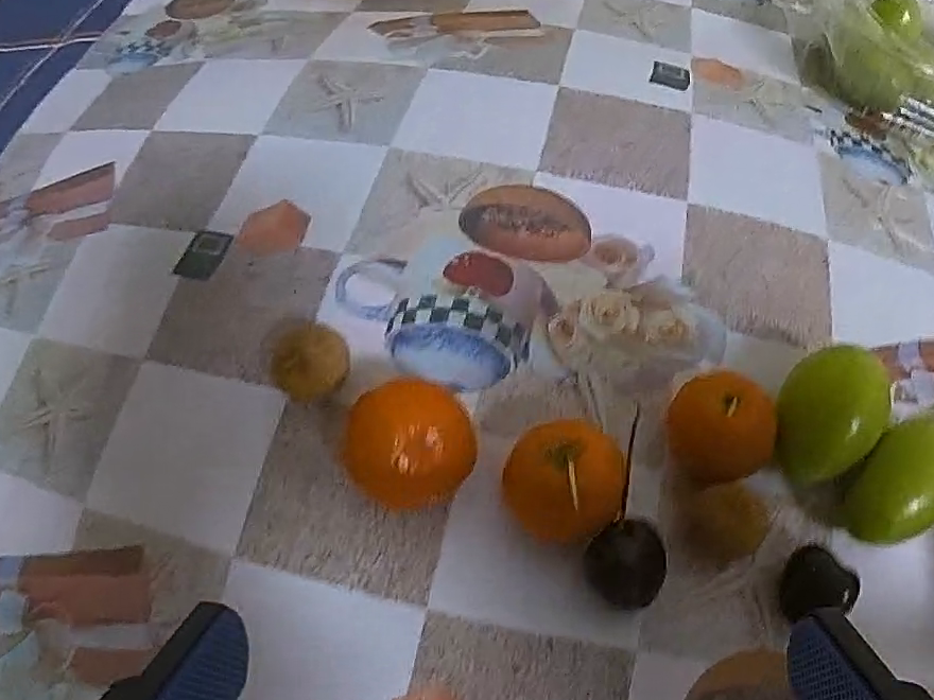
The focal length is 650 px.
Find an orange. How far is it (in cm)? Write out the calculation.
Pixel: (409, 448)
Endpoints: (345, 432), (476, 458)
Size in pixels = sqrt((476 - 345)^2 + (458 - 432)^2) = 134 px
Actual size ≈ 4.0 cm
Depth = focal length * actual size / size in pixels = 650 * 4.0 / 134 = 19.4 cm
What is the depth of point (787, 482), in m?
0.218
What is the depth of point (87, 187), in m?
0.264
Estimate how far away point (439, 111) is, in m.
0.285
